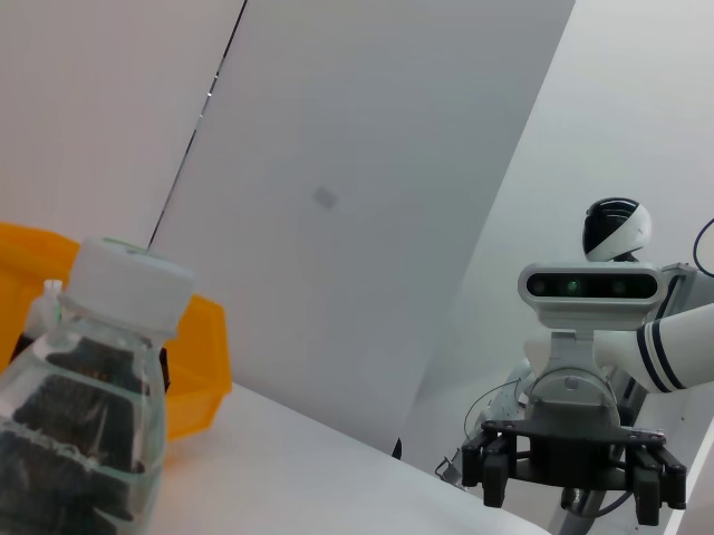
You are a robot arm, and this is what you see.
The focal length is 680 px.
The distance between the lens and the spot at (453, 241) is 33.3 inches.
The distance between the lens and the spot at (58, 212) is 27.9 inches.
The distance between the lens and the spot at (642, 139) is 98.3 inches.
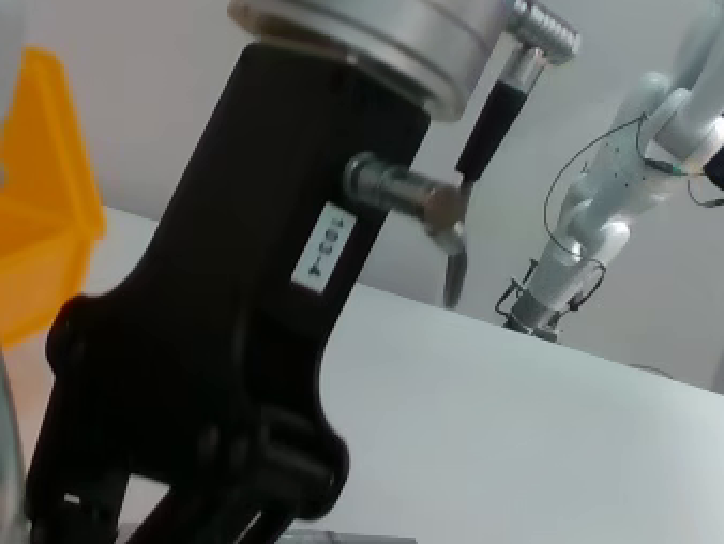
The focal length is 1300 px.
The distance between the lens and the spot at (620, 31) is 96.9 inches.
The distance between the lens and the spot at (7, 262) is 17.3 inches.
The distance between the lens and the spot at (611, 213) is 75.0 inches.
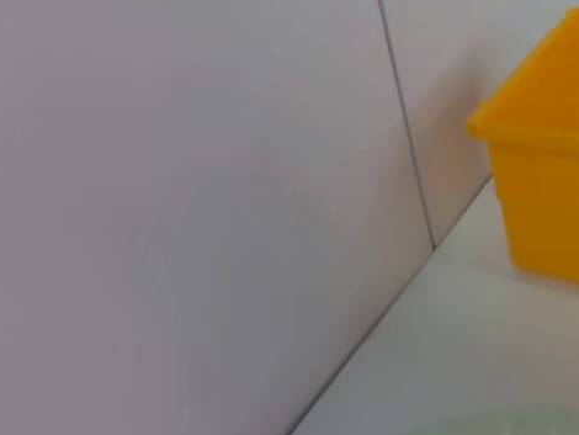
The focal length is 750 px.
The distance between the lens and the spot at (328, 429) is 17.1 inches.
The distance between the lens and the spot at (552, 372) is 16.6 inches.
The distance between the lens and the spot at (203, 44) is 13.2 inches.
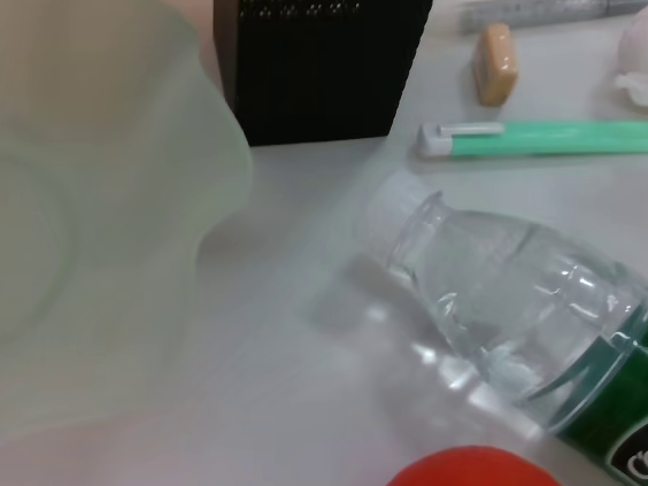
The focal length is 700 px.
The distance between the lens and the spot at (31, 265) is 10.4 inches.
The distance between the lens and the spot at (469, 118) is 13.0 inches.
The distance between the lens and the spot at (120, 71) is 10.9 inches.
